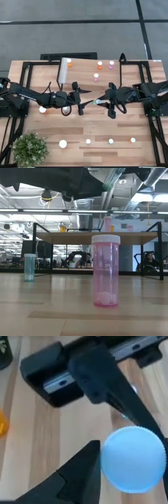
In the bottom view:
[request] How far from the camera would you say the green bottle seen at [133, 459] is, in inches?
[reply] 3.7
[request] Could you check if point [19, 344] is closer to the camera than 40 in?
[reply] yes
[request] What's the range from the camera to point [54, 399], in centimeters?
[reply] 20.7
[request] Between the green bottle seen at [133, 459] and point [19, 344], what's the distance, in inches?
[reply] 21.1
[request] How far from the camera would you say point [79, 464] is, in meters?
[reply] 0.081
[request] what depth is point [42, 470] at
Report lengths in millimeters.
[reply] 394
